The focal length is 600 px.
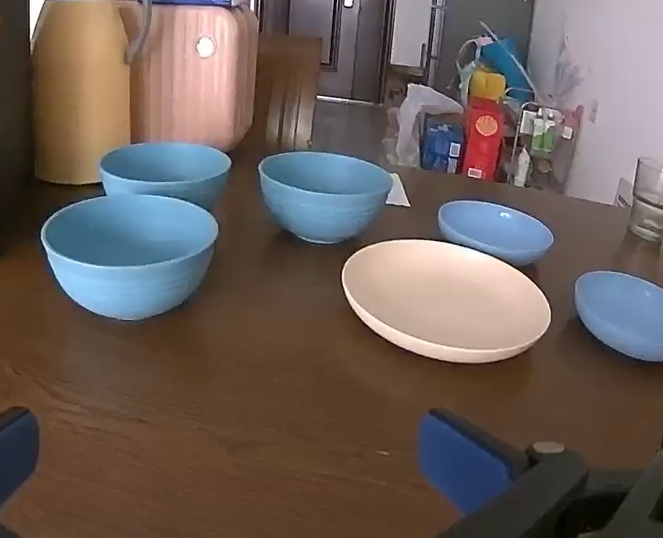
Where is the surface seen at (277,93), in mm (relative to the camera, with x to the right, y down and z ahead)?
(-97, -333, 1098)

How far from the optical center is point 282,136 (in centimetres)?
111.6

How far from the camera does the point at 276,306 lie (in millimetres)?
537

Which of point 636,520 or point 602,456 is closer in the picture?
point 636,520

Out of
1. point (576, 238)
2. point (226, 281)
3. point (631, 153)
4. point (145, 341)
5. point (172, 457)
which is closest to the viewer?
point (172, 457)

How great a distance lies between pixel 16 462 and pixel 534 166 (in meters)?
2.558

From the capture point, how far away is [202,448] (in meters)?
0.369

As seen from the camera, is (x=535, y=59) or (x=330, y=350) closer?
(x=330, y=350)

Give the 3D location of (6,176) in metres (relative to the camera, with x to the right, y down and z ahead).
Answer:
(-0.362, -0.106, 0.594)

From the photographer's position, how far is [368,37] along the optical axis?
16.443ft

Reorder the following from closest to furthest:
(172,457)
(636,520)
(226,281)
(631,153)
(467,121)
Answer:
(636,520) < (172,457) < (226,281) < (631,153) < (467,121)

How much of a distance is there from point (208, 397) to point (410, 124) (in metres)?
2.355

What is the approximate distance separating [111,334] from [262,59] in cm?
76.7

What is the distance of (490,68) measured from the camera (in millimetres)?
2923

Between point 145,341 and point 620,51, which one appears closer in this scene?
point 145,341

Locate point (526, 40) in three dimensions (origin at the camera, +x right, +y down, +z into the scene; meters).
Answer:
(1.180, -1.310, 3.179)

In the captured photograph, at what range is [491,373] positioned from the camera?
19.19 inches

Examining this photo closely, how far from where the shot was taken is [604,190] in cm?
195.8

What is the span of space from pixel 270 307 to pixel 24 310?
8.74 inches

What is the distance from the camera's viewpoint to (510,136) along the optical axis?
7.672ft

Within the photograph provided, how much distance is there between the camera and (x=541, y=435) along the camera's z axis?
1.382ft

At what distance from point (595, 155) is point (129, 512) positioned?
2159 mm

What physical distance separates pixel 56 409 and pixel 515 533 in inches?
14.85
